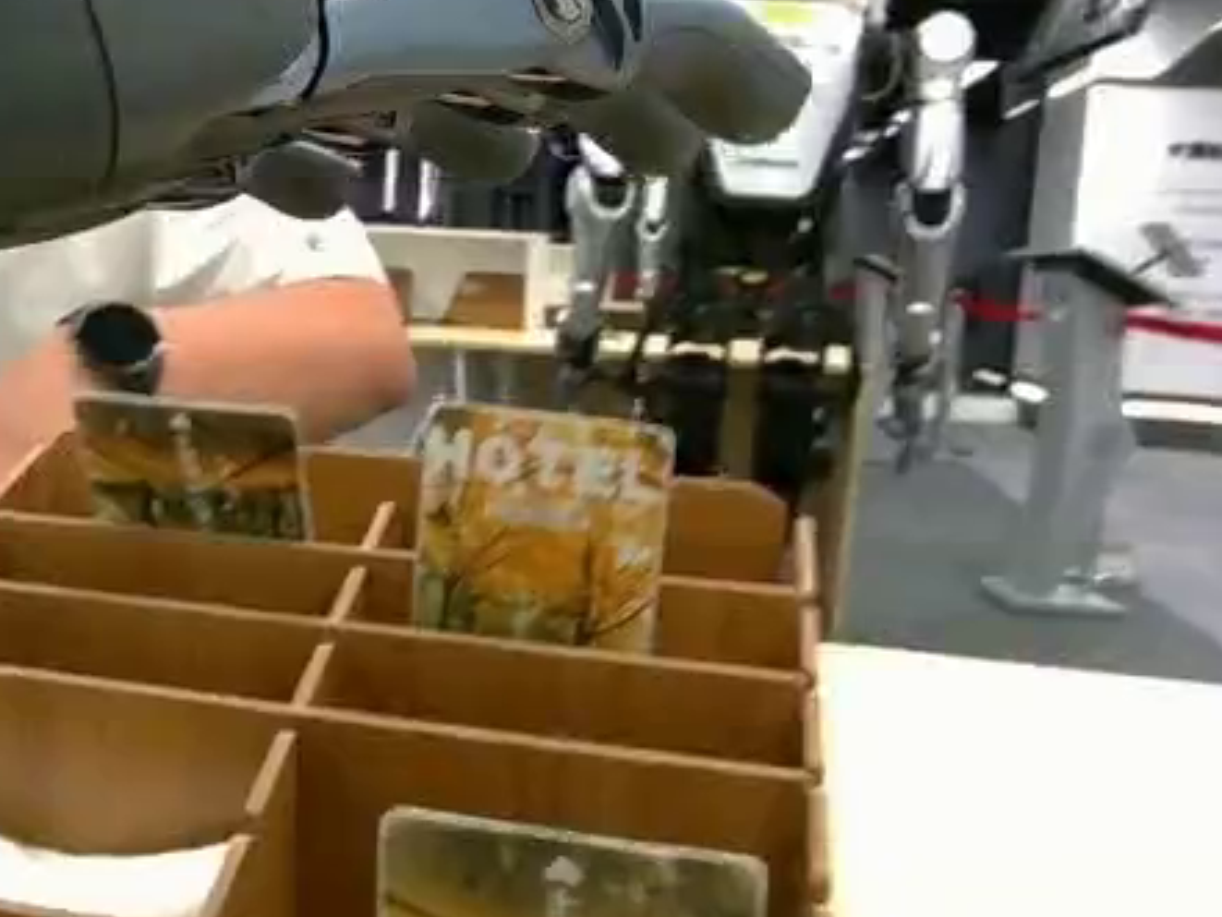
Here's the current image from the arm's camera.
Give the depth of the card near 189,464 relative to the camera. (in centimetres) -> 26.9 cm.
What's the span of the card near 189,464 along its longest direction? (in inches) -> 2.1 in.
